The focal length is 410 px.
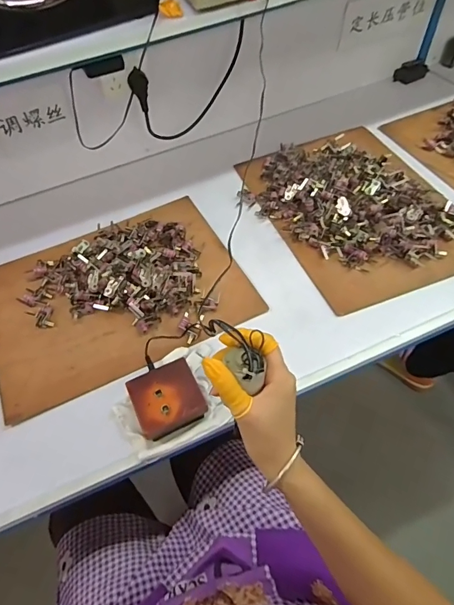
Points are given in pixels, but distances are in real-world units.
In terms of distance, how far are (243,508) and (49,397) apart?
304 millimetres

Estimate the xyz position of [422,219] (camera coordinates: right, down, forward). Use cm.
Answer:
(31.4, -13.6, 68.7)

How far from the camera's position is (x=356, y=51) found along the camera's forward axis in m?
0.903

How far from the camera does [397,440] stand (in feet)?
4.472

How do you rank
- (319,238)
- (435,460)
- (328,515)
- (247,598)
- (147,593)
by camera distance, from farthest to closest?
(435,460)
(319,238)
(147,593)
(247,598)
(328,515)

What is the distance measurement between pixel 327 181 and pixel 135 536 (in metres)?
0.660

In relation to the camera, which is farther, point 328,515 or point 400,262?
point 400,262

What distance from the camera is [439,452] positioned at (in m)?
1.273

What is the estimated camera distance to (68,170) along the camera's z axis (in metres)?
0.792

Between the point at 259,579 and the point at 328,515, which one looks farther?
the point at 259,579

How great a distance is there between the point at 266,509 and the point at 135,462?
189mm

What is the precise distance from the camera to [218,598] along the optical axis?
16.63 inches

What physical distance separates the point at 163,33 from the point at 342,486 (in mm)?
1448

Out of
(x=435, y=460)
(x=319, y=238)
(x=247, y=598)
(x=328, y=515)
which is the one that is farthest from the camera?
(x=435, y=460)

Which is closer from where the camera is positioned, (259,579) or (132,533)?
(259,579)

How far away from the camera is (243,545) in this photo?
517 millimetres

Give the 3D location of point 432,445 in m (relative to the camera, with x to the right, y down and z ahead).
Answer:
(0.602, 0.422, 1.285)

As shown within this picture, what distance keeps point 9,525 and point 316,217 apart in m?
0.619

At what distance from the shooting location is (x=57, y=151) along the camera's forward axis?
2.492ft

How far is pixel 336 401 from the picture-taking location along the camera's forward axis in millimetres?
1536

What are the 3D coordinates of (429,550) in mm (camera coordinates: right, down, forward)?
(578, 712, 1257)

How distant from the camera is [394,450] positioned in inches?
53.72

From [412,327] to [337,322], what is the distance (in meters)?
0.099
